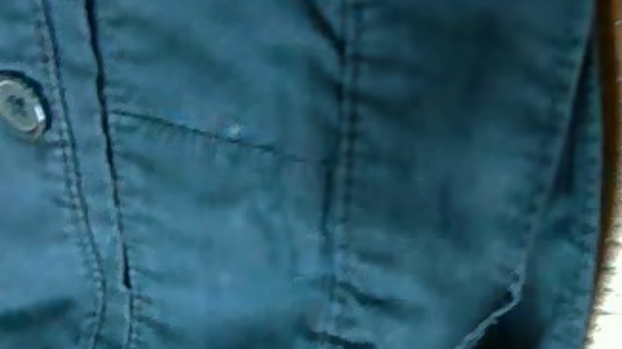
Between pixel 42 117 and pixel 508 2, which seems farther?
pixel 42 117

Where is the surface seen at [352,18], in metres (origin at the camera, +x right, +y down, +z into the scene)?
(0.008, -0.030, 0.123)

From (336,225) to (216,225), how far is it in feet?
0.107

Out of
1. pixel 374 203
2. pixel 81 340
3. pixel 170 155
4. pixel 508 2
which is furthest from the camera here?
pixel 81 340

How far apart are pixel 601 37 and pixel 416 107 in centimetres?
3.9

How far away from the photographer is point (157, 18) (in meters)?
0.144

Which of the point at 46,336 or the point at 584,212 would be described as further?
the point at 46,336

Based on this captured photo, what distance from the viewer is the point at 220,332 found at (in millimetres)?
166

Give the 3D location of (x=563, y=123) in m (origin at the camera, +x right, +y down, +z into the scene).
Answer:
(0.049, -0.010, 0.116)

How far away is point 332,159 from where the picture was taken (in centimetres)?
13.5

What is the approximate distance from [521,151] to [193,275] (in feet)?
0.292

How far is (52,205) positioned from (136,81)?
0.050 metres

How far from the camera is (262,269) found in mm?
153

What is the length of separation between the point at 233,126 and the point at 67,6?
4.7cm

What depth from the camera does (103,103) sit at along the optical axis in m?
0.160

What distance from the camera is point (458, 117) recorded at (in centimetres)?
12.2

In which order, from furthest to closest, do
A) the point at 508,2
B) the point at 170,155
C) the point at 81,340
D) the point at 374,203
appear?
the point at 81,340
the point at 170,155
the point at 374,203
the point at 508,2

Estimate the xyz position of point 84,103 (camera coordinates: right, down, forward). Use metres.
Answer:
(-0.053, -0.017, 0.162)

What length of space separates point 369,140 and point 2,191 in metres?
0.113

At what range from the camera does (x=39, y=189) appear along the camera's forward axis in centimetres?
18.1

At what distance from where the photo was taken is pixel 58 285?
0.629 ft

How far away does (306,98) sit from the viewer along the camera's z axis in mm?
134

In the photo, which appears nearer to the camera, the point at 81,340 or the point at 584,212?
the point at 584,212
